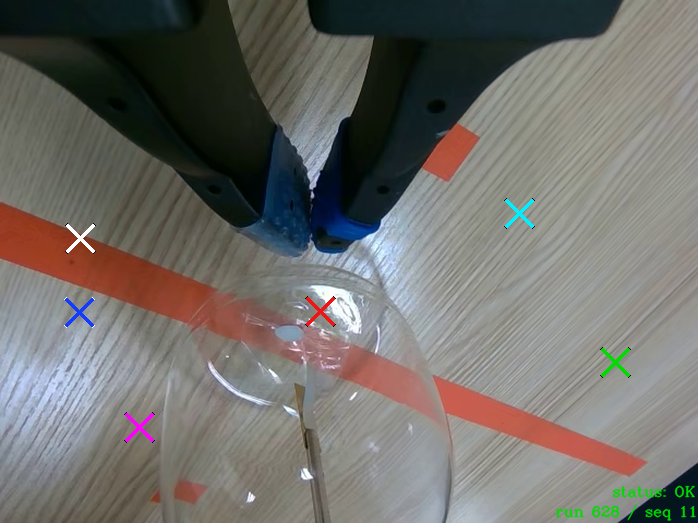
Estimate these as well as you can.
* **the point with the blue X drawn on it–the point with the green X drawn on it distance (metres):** 0.278
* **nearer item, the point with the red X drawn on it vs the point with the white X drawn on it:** point with the white X drawn on it
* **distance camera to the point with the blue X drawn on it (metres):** 0.155
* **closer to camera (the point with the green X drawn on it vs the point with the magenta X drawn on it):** point with the magenta X drawn on it
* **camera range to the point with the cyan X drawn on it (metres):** 0.179
